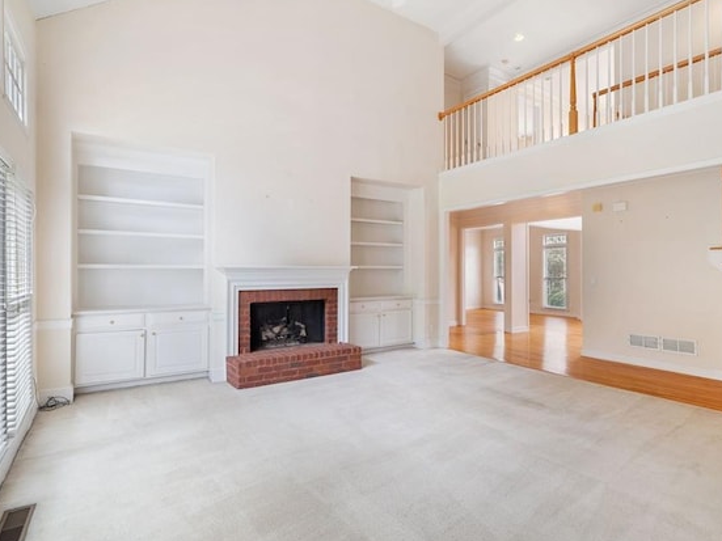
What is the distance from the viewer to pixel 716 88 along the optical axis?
17.4 ft

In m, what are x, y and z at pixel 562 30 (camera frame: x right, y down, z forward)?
(3.58, -4.25, 7.01)

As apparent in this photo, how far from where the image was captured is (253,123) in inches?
205

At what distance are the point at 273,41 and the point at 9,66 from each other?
2932 millimetres

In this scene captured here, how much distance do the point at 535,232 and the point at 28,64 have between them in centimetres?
1178

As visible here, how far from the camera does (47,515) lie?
2.24 m

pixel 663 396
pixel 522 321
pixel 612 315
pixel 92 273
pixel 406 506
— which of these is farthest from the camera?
pixel 522 321

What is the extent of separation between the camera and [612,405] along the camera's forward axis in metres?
3.75

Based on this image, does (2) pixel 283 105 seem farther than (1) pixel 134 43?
Yes

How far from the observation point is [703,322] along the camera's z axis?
189 inches

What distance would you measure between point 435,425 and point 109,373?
11.4 ft

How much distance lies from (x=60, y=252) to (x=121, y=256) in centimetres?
79

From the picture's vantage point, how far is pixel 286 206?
543cm

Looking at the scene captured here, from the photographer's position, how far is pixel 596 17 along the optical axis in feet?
21.7

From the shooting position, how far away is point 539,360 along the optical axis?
5.73 meters

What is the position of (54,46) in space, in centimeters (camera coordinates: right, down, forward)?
(-304, -223, 419)

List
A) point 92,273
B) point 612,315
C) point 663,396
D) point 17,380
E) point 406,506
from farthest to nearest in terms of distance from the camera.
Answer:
point 612,315
point 92,273
point 663,396
point 17,380
point 406,506

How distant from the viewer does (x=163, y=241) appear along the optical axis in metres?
5.20

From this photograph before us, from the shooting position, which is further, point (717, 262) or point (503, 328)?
point (503, 328)

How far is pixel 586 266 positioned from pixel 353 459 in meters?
4.99

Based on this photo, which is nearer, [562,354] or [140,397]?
[140,397]

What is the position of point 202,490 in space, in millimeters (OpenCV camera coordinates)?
(-923, 1287, 2432)

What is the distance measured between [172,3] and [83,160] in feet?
6.70
